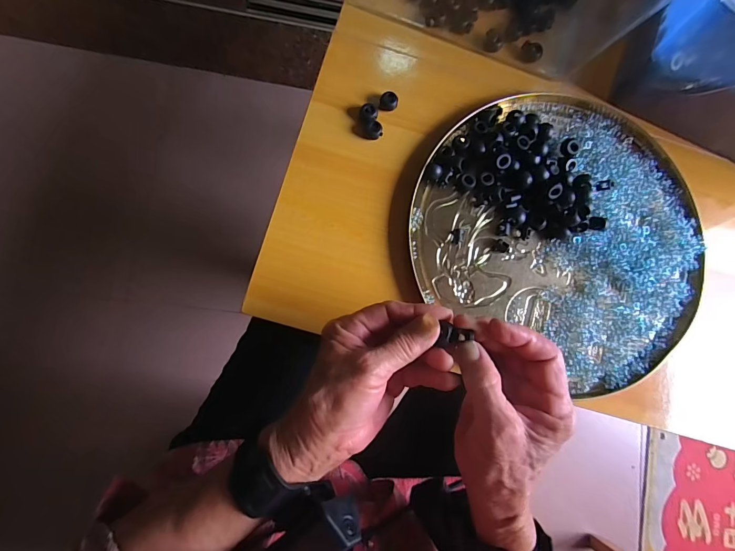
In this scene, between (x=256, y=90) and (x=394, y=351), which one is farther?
(x=256, y=90)

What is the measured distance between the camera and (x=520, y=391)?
259 mm

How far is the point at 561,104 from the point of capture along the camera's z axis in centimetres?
39.3

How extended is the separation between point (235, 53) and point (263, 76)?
0.078 meters

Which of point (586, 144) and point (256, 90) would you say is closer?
point (586, 144)

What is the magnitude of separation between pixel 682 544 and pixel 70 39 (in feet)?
6.187

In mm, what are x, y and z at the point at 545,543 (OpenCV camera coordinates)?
(126, 189, 262)

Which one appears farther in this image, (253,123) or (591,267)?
(253,123)

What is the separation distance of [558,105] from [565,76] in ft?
0.109

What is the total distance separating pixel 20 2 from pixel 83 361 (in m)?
1.340

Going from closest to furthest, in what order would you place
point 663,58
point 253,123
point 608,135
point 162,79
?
1. point 663,58
2. point 608,135
3. point 162,79
4. point 253,123

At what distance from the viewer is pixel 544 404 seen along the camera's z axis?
0.243 meters

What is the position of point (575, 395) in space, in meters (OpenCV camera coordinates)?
(0.198, 0.114, 0.354)

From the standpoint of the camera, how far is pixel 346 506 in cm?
25.2

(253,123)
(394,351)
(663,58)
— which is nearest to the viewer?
(394,351)

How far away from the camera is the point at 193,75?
85.8 centimetres

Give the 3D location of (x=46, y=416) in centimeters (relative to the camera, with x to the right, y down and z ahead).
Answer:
(-146.0, 64.0, 169.1)

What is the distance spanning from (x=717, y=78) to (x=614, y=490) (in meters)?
0.912

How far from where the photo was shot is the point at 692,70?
0.334 metres

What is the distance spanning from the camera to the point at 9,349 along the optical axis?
1.448 m

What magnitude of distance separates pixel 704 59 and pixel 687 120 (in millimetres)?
73

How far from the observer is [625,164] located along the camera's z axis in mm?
382

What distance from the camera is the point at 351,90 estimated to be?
14.65 inches
